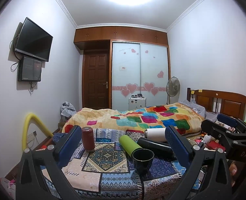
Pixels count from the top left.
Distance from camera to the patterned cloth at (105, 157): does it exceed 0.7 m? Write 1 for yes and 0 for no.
0
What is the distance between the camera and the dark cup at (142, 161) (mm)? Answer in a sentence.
Seen from the camera, the dark cup at (142, 161) lies at a depth of 259 mm.
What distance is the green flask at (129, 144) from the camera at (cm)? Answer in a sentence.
The range from the camera to the green flask at (129, 144) is 42.0 cm.
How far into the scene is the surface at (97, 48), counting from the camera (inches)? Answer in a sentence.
The surface at (97, 48) sits 105.1 in from the camera.
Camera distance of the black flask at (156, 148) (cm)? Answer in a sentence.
In this image, the depth of the black flask at (156, 148) is roughly 39.2 cm.
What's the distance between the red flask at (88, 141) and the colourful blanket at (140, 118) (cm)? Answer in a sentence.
The vector from the red flask at (88, 141) to the colourful blanket at (140, 118) has a length of 68.8 cm.
